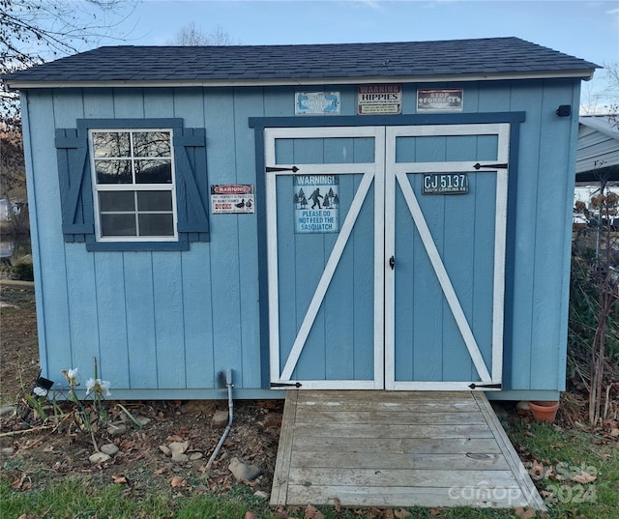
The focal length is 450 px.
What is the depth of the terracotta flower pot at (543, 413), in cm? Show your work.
Endpoints: (528, 406), (559, 406)
True size ≈ 25.9 cm
Size in pixels = 559 - 528 = 31 px
Distance from the camera = focal length · true size / size in pixels = 450 · 25.9 / 31 = 376.0 cm
